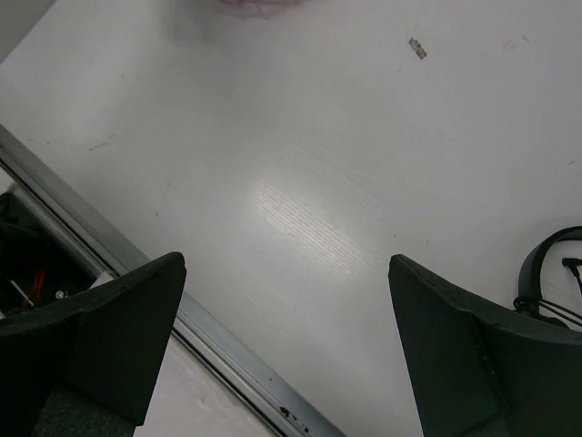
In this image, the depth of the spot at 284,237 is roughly 39 cm.
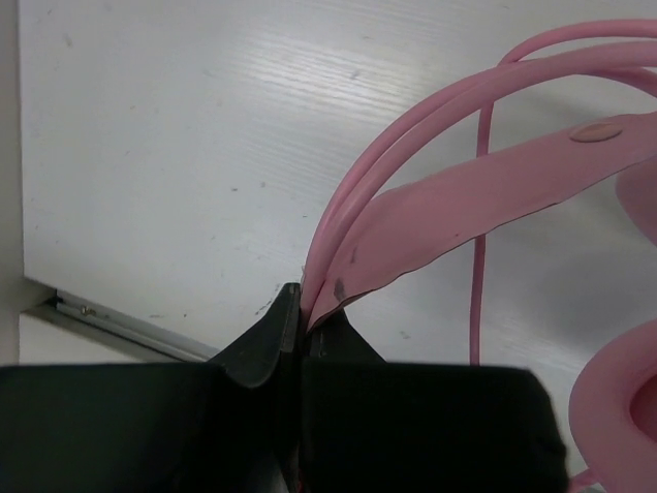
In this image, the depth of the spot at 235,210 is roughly 35 cm.
